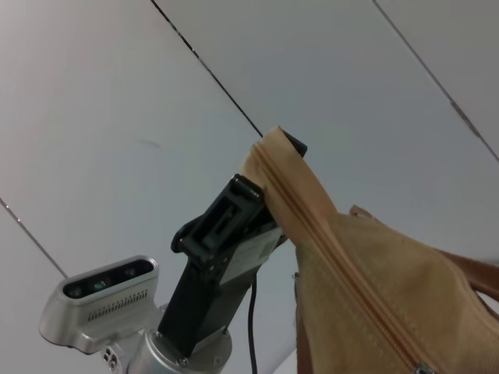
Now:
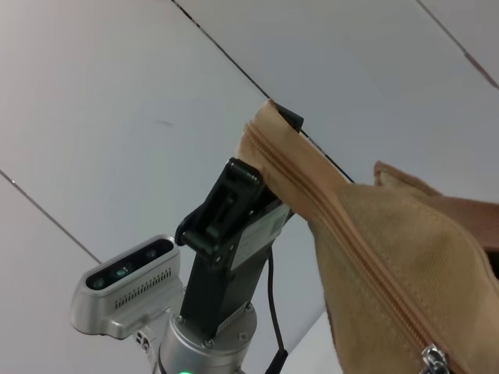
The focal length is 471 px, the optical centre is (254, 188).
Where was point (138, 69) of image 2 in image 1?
[132, 91]
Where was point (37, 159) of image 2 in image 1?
[19, 170]
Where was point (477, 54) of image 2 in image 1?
[463, 104]
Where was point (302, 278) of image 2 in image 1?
[278, 314]
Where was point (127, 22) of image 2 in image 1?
[126, 45]
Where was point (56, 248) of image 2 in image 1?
[27, 263]
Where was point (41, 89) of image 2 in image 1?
[32, 101]
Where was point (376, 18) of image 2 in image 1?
[369, 61]
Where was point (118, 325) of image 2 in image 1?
[87, 338]
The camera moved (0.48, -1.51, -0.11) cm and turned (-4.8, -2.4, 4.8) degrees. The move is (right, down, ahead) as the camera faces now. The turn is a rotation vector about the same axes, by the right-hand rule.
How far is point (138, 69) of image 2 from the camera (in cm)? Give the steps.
Same point in image 1: (132, 91)
Lens distortion: small
Without the rotation = (132, 91) rotated by (4.8, 2.4, -4.8) degrees = (141, 60)
Shift in y = 60 − 69 = -9 px, too small to triangulate
Depth by eye ≈ 73.0 cm
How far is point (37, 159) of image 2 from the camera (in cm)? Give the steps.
Same point in image 1: (19, 170)
Lens distortion: small
Without the rotation = (19, 170) rotated by (4.8, 2.4, -4.8) degrees = (40, 150)
Shift in y = 150 − 159 = -9 px, too small to triangulate
Depth by eye ≈ 72.1 cm
